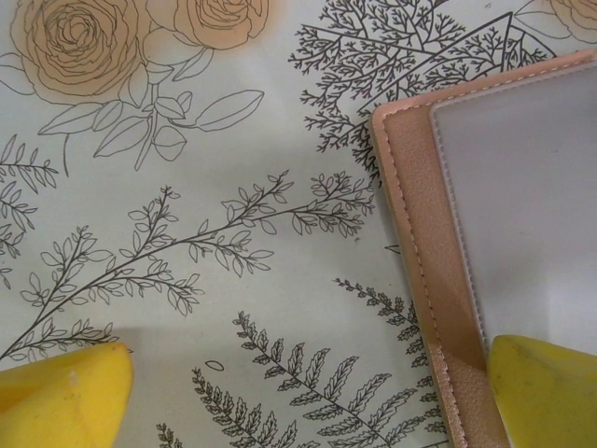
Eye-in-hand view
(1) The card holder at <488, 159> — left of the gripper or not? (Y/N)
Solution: N
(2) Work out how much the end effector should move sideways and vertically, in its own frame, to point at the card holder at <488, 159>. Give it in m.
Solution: right 0.048 and up 0.045
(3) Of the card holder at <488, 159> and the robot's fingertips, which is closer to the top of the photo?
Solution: the card holder at <488, 159>
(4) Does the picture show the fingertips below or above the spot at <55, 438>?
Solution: above
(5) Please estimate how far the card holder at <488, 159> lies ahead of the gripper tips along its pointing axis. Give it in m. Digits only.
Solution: 0.026
